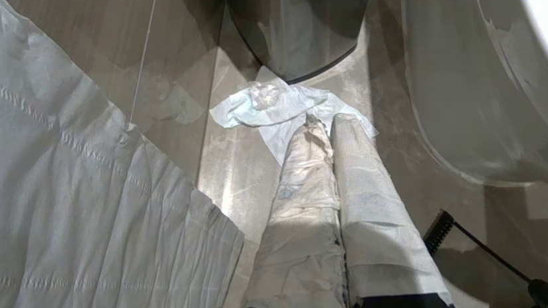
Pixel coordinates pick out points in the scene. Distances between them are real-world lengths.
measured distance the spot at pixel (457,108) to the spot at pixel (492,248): 252 mm
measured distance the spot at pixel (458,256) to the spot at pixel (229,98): 455 mm
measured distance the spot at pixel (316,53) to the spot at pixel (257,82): 124 mm
